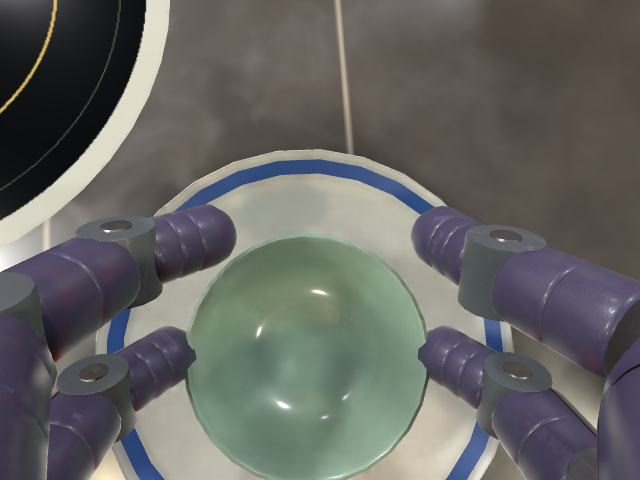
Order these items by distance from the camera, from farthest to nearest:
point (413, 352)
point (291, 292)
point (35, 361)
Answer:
point (291, 292), point (413, 352), point (35, 361)

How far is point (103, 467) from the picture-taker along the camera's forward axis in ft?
0.627

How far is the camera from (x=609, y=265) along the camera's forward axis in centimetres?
21.3

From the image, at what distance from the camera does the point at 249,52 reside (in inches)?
8.74

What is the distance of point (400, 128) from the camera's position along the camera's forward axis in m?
0.219

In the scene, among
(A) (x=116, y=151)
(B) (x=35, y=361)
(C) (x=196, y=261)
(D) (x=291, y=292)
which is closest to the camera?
(B) (x=35, y=361)

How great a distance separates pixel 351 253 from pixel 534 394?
72 millimetres

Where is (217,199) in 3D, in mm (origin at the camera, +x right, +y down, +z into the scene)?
(-44, -17, 196)

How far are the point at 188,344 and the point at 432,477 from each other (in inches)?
4.43

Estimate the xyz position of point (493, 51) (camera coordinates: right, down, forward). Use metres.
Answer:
(0.087, -0.094, 0.227)

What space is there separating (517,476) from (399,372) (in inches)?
3.33

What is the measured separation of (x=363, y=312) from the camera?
179mm

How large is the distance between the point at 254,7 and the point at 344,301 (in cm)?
15.3

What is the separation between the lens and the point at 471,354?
14.5cm

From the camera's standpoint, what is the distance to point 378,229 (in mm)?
203

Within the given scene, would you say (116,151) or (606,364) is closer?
(606,364)

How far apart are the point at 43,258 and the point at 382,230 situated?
138 millimetres

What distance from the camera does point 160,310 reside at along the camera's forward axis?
7.59 inches

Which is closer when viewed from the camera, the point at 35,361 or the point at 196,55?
the point at 35,361

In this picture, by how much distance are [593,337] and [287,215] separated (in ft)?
0.451

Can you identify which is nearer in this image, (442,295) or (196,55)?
(442,295)

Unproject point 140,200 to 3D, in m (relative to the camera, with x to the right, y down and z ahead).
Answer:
(-0.083, -0.018, 0.209)

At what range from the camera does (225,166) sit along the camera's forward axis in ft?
0.636
